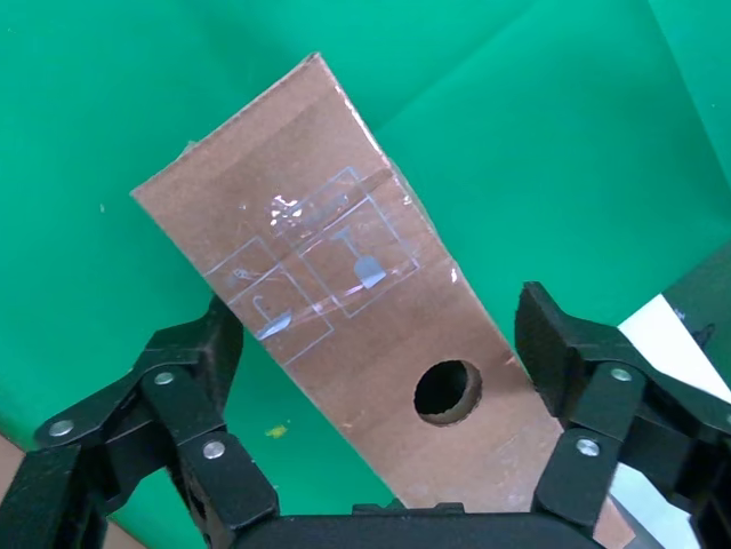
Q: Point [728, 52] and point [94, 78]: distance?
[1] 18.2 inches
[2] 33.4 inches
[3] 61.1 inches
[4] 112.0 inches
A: [1] 18.2 inches
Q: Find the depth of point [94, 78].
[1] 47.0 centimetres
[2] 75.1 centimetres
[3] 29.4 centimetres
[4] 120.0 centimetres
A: [3] 29.4 centimetres
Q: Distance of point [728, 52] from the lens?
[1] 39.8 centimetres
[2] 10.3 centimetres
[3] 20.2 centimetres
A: [1] 39.8 centimetres
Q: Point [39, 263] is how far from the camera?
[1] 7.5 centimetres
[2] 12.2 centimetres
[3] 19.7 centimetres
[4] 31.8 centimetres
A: [4] 31.8 centimetres
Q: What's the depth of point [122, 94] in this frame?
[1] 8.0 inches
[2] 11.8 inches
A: [2] 11.8 inches
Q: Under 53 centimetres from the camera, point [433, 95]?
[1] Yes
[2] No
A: [1] Yes
